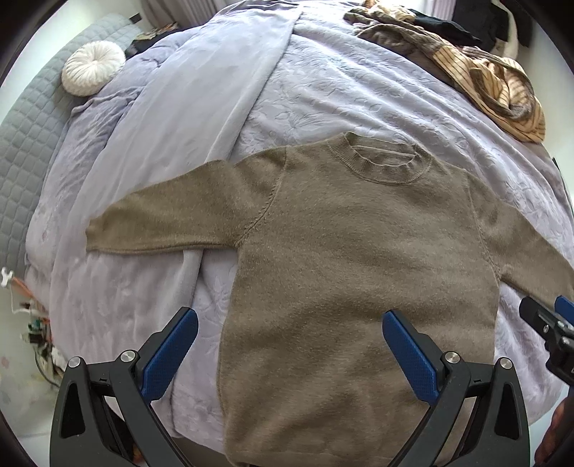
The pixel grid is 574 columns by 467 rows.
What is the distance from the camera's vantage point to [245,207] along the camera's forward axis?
32.7 centimetres

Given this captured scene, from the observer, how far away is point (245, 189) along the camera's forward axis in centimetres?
34.0

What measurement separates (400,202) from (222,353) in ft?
1.08

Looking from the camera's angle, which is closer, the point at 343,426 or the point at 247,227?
the point at 343,426

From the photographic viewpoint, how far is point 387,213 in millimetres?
296

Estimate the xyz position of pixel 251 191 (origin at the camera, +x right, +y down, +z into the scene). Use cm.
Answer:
(-5.7, -8.4, 33.7)

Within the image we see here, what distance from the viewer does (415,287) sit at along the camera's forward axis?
0.821 ft

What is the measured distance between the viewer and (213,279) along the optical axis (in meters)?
0.30

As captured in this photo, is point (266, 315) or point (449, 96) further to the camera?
point (449, 96)

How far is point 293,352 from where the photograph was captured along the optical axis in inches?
9.71

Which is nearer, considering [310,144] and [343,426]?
[343,426]

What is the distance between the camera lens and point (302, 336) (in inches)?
9.86

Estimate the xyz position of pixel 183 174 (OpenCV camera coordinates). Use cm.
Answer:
(-18.1, -12.3, 34.2)

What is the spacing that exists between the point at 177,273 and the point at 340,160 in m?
0.30

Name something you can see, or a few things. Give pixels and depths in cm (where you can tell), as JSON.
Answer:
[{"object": "lavender embossed bedspread", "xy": [358, 93], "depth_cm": 35.8}, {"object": "olive-brown knit sweater", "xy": [358, 259], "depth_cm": 27.7}, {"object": "round white cushion", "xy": [93, 68]}]

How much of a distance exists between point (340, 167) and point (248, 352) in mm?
296

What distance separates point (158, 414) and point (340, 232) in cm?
39.4

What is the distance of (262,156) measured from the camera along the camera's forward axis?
1.149ft
